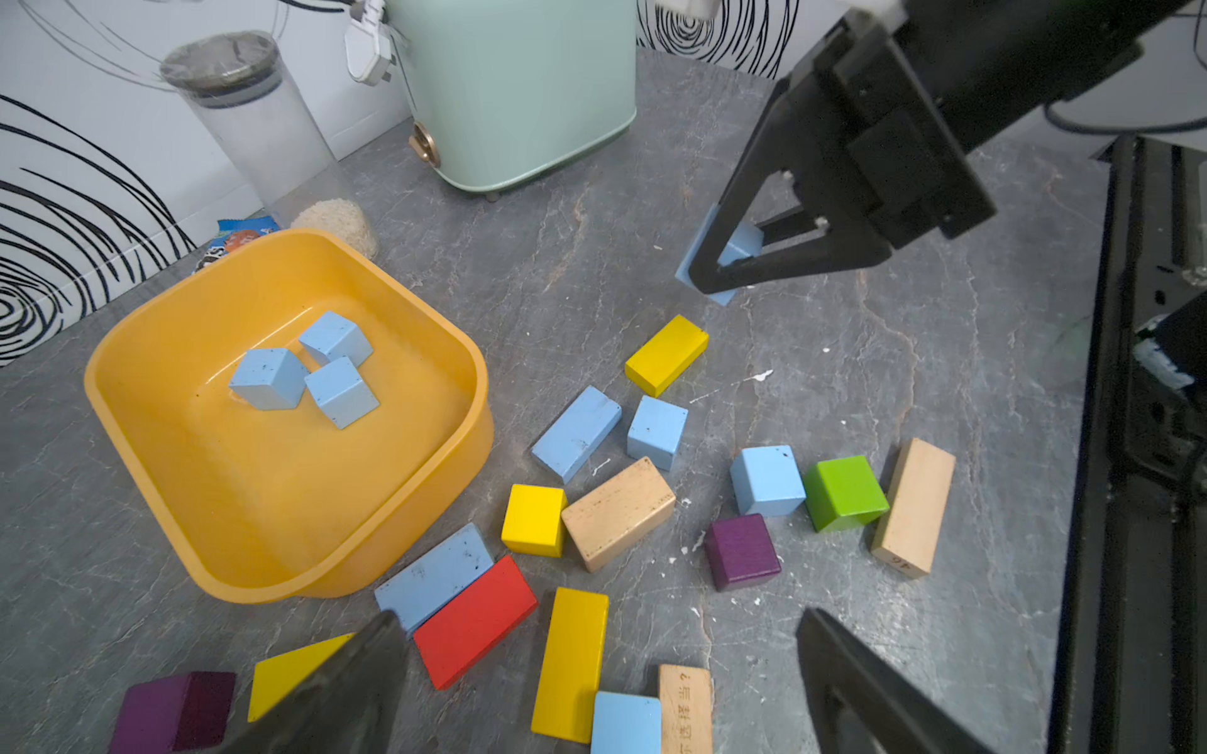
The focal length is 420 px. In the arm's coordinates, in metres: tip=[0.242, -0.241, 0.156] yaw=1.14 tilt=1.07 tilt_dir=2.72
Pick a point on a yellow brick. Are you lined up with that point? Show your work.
Yellow brick: at (570, 659)
Where the gripper would land, going straight down: (609, 658)
Offset right in the image ≈ -0.020 m
Offset up in the image ≈ 0.000 m
Image right, in the arm's axes = (cos(yaw), sin(yaw)) = (cos(1.14), sin(1.14)) = (0.418, 0.909)
Image up, in the arm's axes = (-sin(yaw), cos(yaw)) = (-0.909, 0.418)
Move = offset right × image right + offset up × image up = -0.020 × (0.418, 0.909) + 0.000 × (-0.909, 0.418) = (-0.008, -0.018) m
Target = tip + move = (0.242, -0.241) + (-0.008, -0.018) = (0.234, -0.259) m
Length of the move = √((-0.008)² + (-0.018)²) = 0.01970 m
Lined up (within 0.02 m)? 0.01970 < 0.02, so yes
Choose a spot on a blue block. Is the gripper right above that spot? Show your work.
Blue block: at (626, 721)
Where the gripper would land, going straight down: (609, 658)
Offset right in the image ≈ 0.007 m
Offset up in the image ≈ -0.023 m
Image right, in the arm's axes = (cos(yaw), sin(yaw)) = (cos(1.14), sin(1.14)) = (0.418, 0.909)
Image up, in the arm's axes = (-sin(yaw), cos(yaw)) = (-0.909, 0.418)
Move = offset right × image right + offset up × image up = 0.007 × (0.418, 0.909) + (-0.023) × (-0.909, 0.418) = (0.024, -0.003) m
Target = tip + move = (0.242, -0.241) + (0.024, -0.003) = (0.266, -0.244) m
Length of the move = √(0.024² + (-0.003)²) = 0.024 m
Lined up (within 0.02 m)? 0.024 ≥ 0.02, so no
